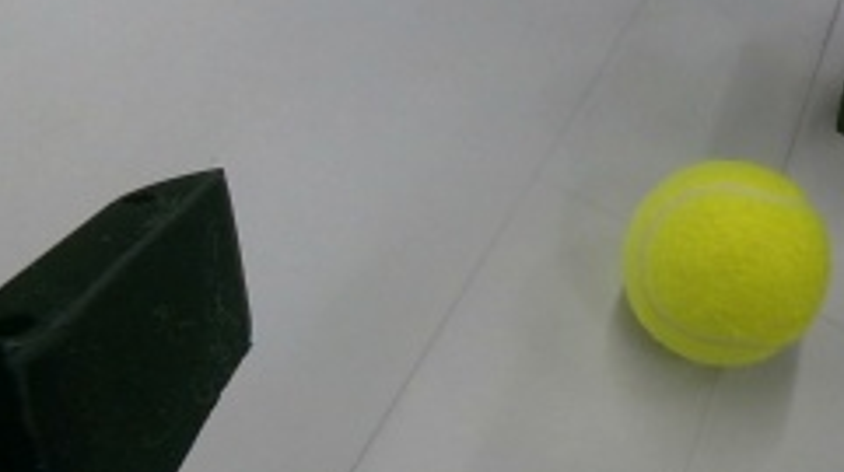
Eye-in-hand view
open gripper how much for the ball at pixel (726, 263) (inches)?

Roughly 2.5 inches.

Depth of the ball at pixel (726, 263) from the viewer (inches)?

About 8.6 inches from the camera.

